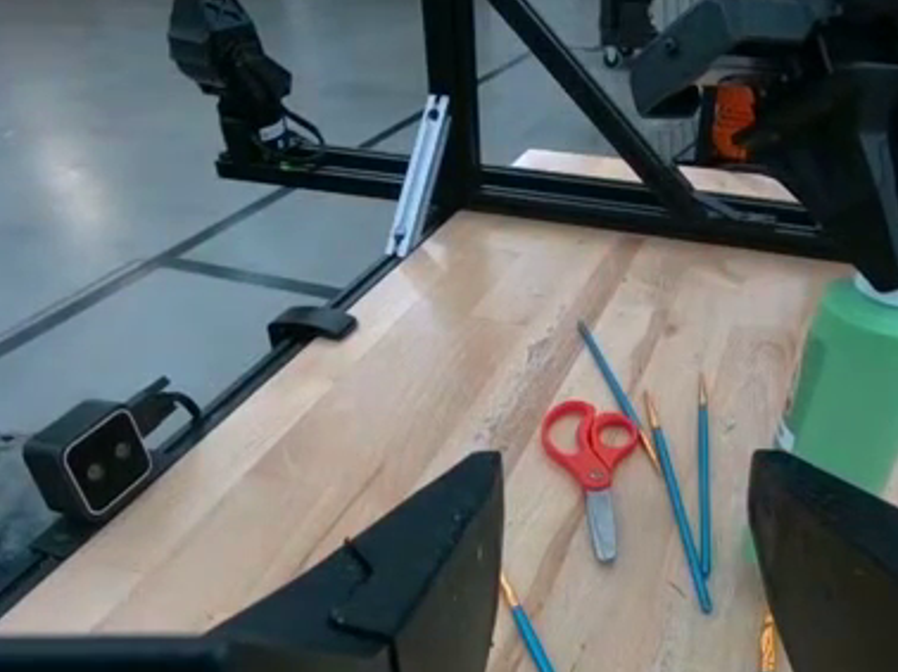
If you use the thin blue paintbrush at pixel (659, 440) as a reference, is the green bottle at pixel (875, 340) on the left or the right in the photo?
[1] left
[2] right
2

Relative to where the thin blue paintbrush at pixel (659, 440) is, is the green bottle at pixel (875, 340) closer to the lens or farther from it?
[1] farther
[2] closer
2

